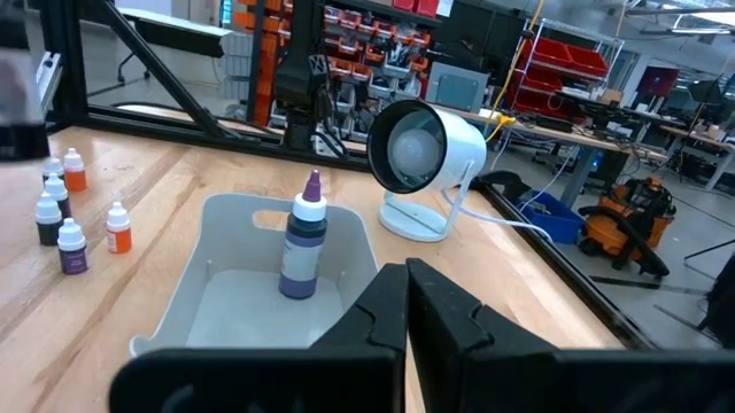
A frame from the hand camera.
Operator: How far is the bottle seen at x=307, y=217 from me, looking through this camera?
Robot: 0.307 metres
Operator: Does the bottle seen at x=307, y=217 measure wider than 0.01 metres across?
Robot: yes
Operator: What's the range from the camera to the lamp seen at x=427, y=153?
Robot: 0.452 metres
